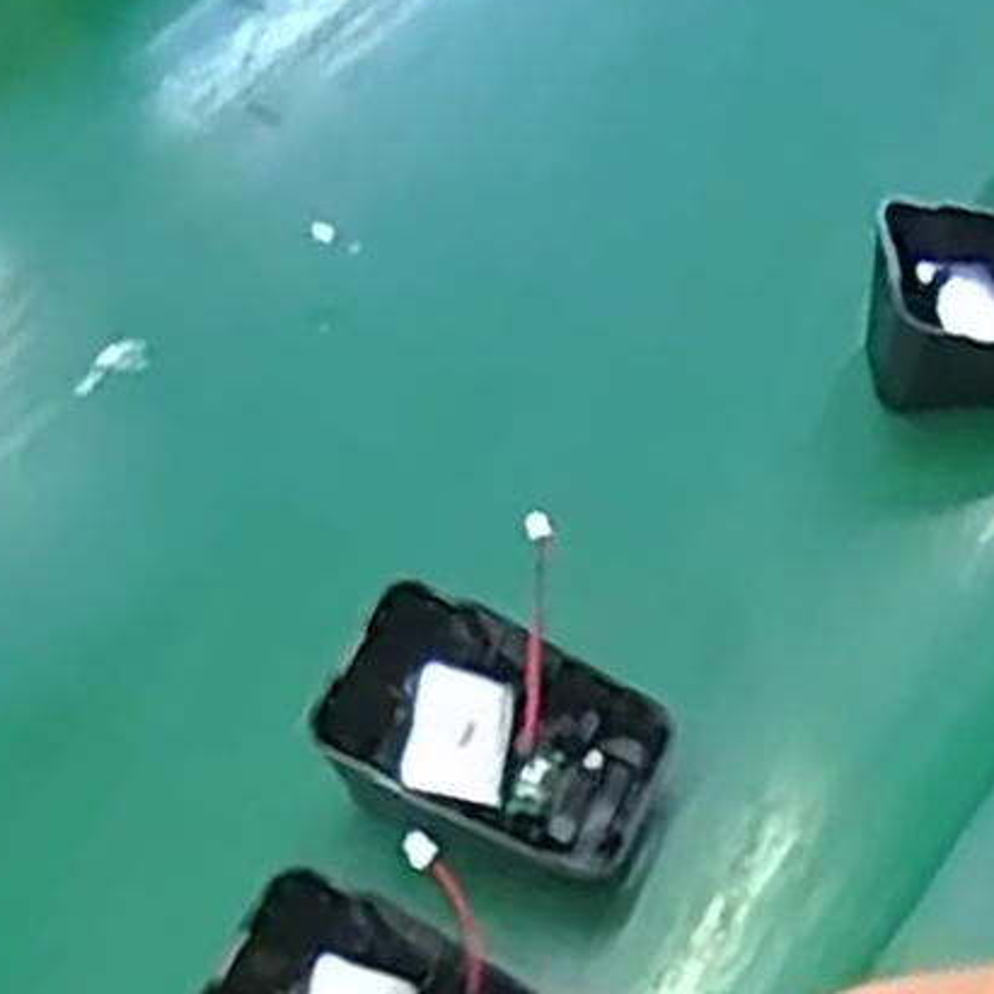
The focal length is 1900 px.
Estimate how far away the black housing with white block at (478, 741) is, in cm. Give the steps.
Edge pixels: (333, 676), (652, 820)
Real size ≈ 7.4 cm
Apparent size = √((652 − 333)² + (820 − 676)²) = 350 px
Depth = focal length × real size / apparent size = 1900 × 7.4 / 350 = 40.2 cm
